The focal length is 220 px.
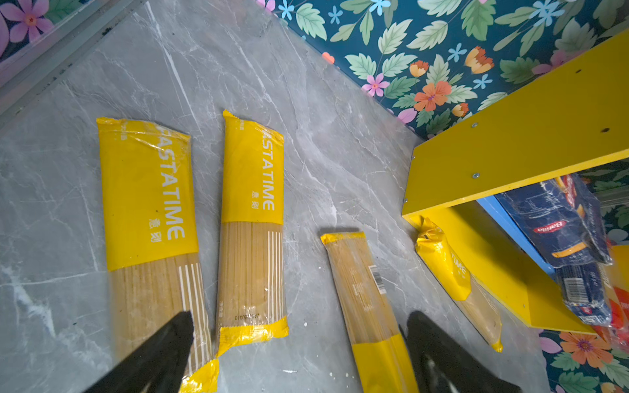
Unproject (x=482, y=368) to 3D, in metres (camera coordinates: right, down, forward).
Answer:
(0.053, 0.046, 0.064)

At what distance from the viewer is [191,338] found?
9.3 cm

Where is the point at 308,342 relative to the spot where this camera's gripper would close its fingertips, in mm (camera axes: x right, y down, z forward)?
(9, 127, 195)

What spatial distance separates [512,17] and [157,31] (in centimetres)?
59.2

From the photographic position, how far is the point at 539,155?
0.981ft

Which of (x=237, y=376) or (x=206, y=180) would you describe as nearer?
(x=237, y=376)

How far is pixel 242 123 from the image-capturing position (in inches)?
12.05

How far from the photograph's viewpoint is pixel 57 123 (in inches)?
9.01

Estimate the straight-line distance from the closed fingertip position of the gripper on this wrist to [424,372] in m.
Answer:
0.050

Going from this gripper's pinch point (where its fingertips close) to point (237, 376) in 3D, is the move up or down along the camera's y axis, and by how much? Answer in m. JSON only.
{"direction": "down", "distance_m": 0.133}

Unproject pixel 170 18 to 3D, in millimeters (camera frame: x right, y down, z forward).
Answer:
(-196, -253, 329)

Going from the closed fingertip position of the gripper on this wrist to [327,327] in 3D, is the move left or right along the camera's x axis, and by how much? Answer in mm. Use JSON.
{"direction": "right", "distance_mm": 36}

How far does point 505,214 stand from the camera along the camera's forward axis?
366mm

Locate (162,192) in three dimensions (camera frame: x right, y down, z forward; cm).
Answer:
(-14.5, -0.6, 22.9)

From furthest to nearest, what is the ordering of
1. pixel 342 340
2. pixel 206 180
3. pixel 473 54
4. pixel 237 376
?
pixel 473 54, pixel 342 340, pixel 206 180, pixel 237 376

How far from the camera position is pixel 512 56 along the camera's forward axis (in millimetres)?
437

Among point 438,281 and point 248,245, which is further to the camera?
point 438,281

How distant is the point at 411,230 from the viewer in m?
0.462

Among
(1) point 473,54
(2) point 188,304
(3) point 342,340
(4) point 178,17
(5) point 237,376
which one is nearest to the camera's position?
(2) point 188,304

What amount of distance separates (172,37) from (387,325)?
1.582ft

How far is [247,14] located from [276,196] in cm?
34.6

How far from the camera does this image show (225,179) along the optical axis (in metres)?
0.282

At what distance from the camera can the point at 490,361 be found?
46.7 centimetres

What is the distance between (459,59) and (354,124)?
25.2cm

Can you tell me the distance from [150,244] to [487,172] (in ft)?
1.538

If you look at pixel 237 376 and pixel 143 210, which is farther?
pixel 237 376

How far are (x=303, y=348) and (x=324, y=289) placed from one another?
0.075 meters
